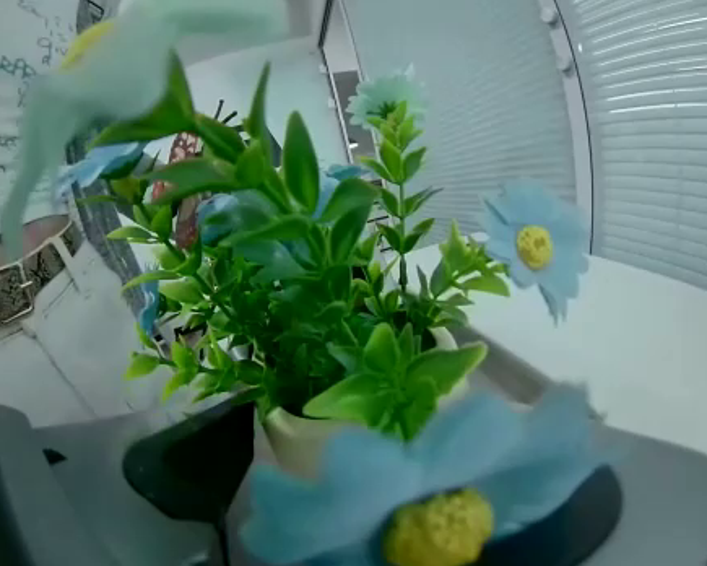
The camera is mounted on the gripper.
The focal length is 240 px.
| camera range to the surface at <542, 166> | 43.0 cm. |
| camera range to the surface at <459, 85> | 56.0 cm. |
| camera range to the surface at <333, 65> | 185.5 cm. |
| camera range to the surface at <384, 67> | 89.3 cm. |
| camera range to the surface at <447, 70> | 57.3 cm. |
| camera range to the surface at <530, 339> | 19.5 cm. |
